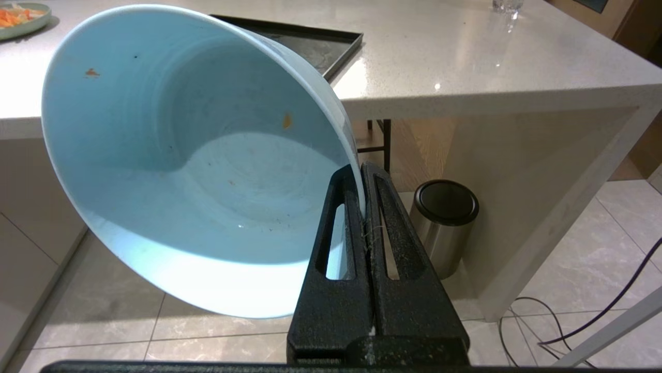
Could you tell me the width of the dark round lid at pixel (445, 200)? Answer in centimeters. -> 20.0 cm
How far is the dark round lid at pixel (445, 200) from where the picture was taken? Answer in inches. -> 42.5 in
